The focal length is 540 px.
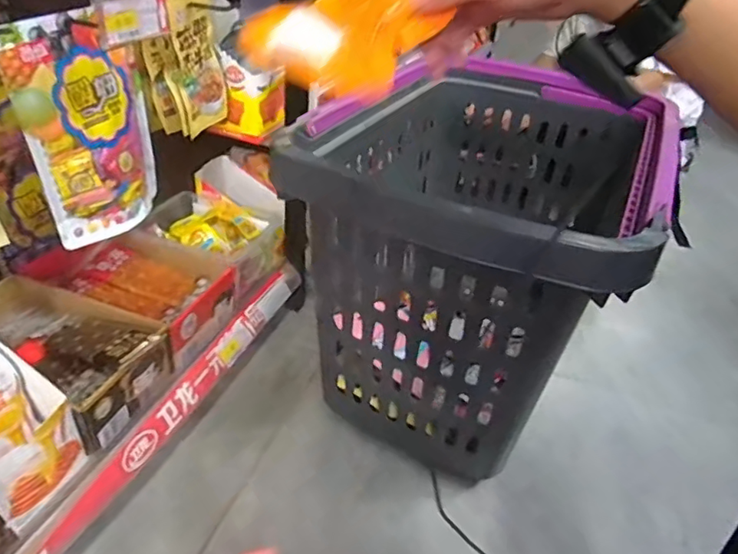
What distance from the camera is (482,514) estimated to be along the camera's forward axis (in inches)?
30.52

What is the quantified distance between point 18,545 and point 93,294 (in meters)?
0.351

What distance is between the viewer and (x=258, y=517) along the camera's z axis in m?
0.724

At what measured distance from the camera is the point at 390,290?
0.624 meters

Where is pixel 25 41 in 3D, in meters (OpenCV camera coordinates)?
(-0.345, -0.237, 0.545)

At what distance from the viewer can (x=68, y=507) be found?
60.4cm

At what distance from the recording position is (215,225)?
0.911m

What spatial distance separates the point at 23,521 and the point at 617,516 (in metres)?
0.758

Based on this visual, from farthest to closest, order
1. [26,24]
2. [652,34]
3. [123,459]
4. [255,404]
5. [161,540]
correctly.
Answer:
[255,404] → [161,540] → [123,459] → [26,24] → [652,34]

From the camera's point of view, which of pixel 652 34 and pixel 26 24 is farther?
pixel 26 24

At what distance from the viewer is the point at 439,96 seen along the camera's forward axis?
3.338 feet

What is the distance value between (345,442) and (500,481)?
0.232 meters

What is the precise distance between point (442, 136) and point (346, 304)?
1.686 ft

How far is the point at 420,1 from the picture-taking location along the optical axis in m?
0.393

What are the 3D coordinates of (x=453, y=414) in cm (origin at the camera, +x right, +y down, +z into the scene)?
(11.2, 18.1, 71.3)

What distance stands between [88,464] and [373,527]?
383mm

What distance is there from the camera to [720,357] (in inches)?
43.86

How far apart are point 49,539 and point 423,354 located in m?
0.454

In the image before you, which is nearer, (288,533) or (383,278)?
(383,278)

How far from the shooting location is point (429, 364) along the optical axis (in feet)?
2.195

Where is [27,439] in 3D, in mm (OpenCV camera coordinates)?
(-376, 179, 596)

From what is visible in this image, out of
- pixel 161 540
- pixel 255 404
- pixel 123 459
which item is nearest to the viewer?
pixel 123 459
